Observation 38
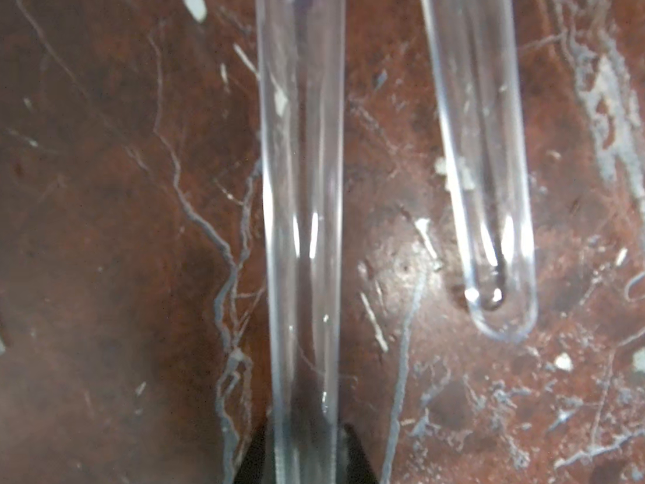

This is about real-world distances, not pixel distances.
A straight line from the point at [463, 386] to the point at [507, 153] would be 2.1 in long.
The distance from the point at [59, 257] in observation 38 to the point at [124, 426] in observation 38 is 1.6 in.
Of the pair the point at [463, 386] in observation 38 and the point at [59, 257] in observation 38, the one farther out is the point at [463, 386] in observation 38.
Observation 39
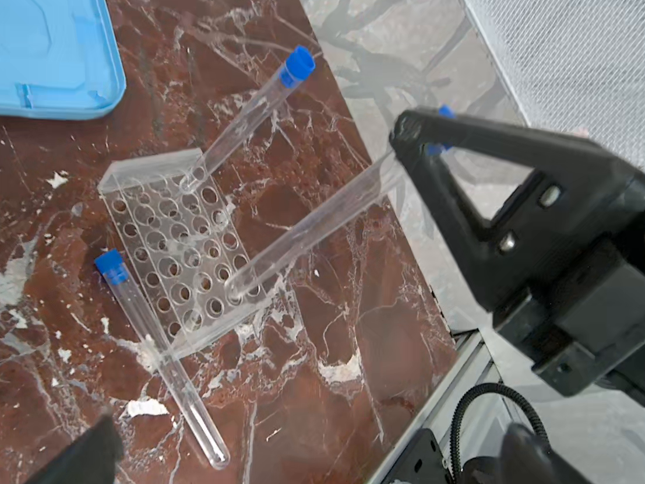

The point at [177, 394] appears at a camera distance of 10.8 in.
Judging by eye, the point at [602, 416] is 21.5 in from the camera.
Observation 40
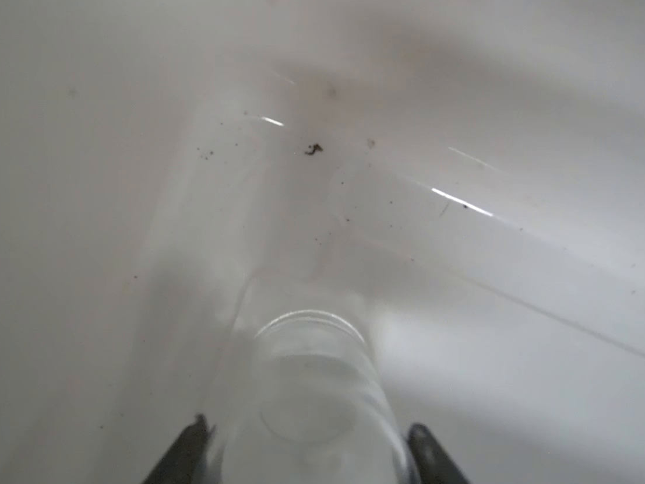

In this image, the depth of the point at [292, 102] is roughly 4.6 in.
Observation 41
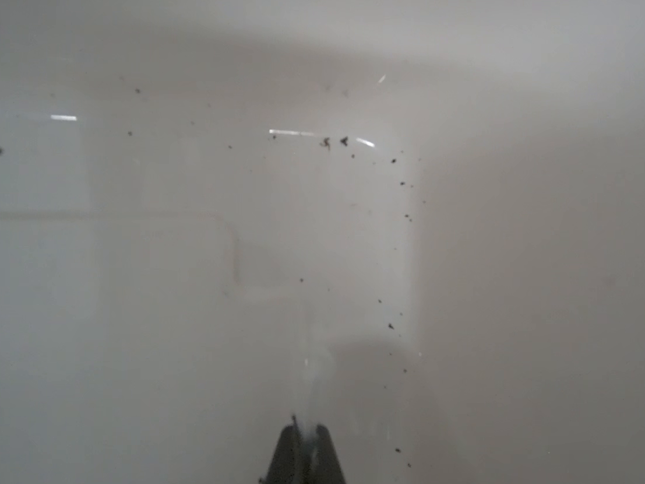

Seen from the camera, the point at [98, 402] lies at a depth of 3.7 in.
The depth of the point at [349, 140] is 4.0 in.
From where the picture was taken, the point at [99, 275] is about 3.6 in away.
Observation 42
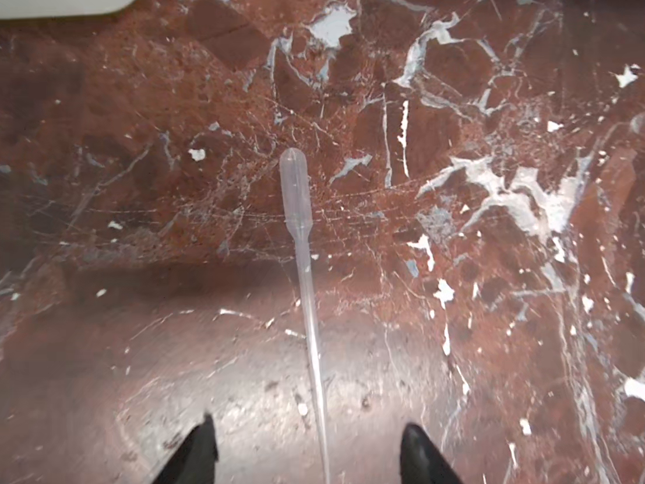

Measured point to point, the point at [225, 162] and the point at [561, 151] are 6.5 in apart.
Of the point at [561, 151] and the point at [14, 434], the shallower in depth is the point at [14, 434].
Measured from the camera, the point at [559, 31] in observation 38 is 3.2 in away.
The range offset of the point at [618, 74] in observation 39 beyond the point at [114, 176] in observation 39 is 7.2 in.
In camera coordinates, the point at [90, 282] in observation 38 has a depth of 3.3 in.
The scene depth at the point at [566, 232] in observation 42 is 8.1 in.
